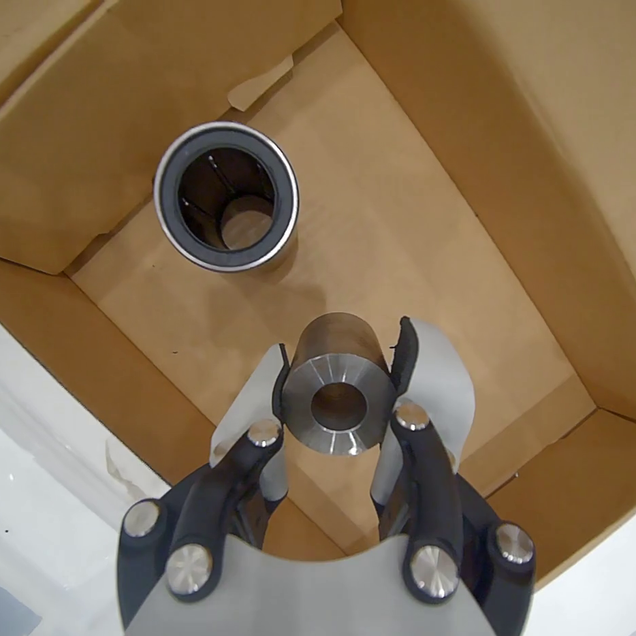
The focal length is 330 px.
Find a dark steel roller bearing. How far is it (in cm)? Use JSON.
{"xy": [226, 188], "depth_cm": 15.2}
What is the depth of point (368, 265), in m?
0.188
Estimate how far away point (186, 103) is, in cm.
14.6
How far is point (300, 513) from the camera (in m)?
0.213
